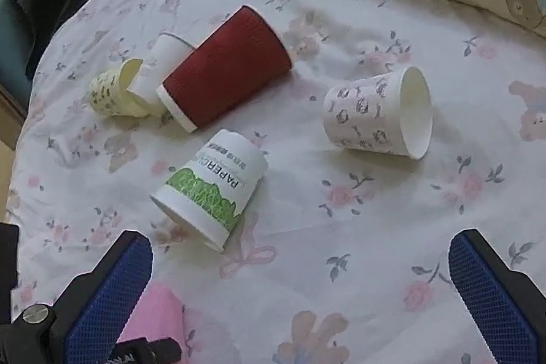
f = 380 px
In the camera's view, should the gripper head right or left to get from the small patterned paper cup located at x=377, y=113 to the green-and-white paper cup located at x=211, y=190?
a) right
b) left
b

Camera's view: is leftward or rightward the way to push the maroon ribbed paper cup located at x=226, y=77 so it ends up touching the small patterned paper cup located at x=377, y=113?
a) rightward
b) leftward
a

If the photo were read like a map with north at the top, which of the green-and-white paper cup located at x=211, y=190 or the maroon ribbed paper cup located at x=226, y=77 would be further north?
a) the maroon ribbed paper cup
b) the green-and-white paper cup
a

